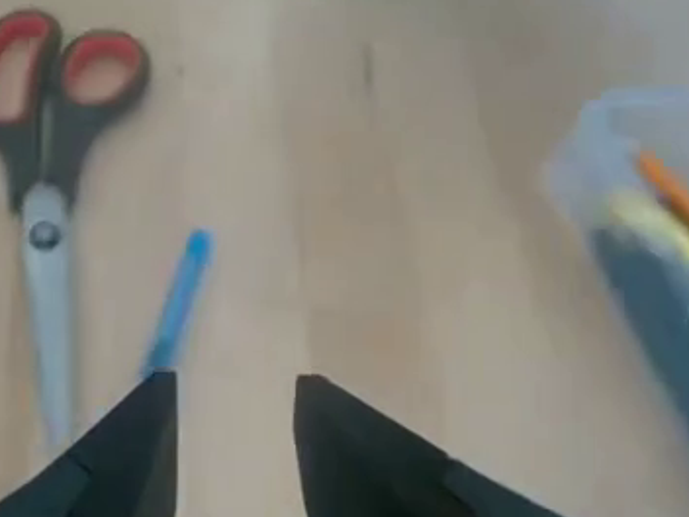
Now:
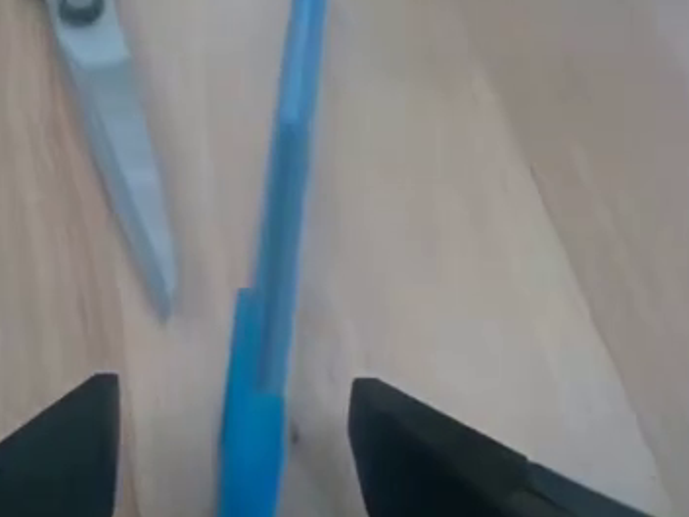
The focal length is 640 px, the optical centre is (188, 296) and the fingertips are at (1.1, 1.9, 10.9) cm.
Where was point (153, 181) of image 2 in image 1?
[63, 364]
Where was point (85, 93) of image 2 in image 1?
[32, 296]
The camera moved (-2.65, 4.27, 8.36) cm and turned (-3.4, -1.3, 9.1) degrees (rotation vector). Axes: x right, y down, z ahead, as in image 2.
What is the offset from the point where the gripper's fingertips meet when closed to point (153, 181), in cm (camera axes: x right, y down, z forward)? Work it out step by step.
Match in image 1: (63, 364)
Lens distortion: small
Corrected for the turn = (63, 364) rotated by (3.4, 1.3, -9.1) degrees = (88, 343)
Disparity in y = 343 - 181 = 162 px
Pixels from centre = 343 - 296 = 47 px
Depth = (focal length * move down - pixels from centre * move ahead) / disparity = (640 * 4.27 - 47 * 8.36) / 162 = (2732.8 - 392.92) / 162 = 2339.88 / 162 = 14.4 cm
Right of the camera = (x - centre x) * depth / focal length = (153 - 188) * 14.4 / 640 = -0.8 cm
Down from the camera = (y - centre y) * depth / focal length = (181 - 296) * 14.4 / 640 = -2.6 cm
Offset = (right, down, depth) - fingertips = (-0.8, -2.6, 14.4) - (1.1, 1.9, 10.9) = (-1.9, -4.5, 3.5) cm
Would the fingertips close on that exact spot? no
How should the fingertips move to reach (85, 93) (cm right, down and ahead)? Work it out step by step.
Match in image 1: (32, 296)
Lens distortion: small
Corrected for the turn = (32, 296) rotated by (3.4, 1.3, -9.1) degrees = (46, 282)
Disparity in y = 282 - 93 = 189 px
Pixels from centre = 282 - 296 = -14 px
Depth = (focal length * move down - pixels from centre * move ahead) / disparity = (640 * 4.27 - (-14) * 8.36) / 189 = (2732.8 - (-117.04)) / 189 = 2849.84 / 189 = 15.1 cm
Right of the camera = (x - centre x) * depth / focal length = (85 - 188) * 15.1 / 640 = -2.4 cm
Down from the camera = (y - centre y) * depth / focal length = (93 - 296) * 15.1 / 640 = -4.8 cm
Offset = (right, down, depth) - fingertips = (-2.4, -4.8, 15.1) - (1.1, 1.9, 10.9) = (-3.5, -6.7, 4.2) cm
Would the fingertips close on that exact spot? no
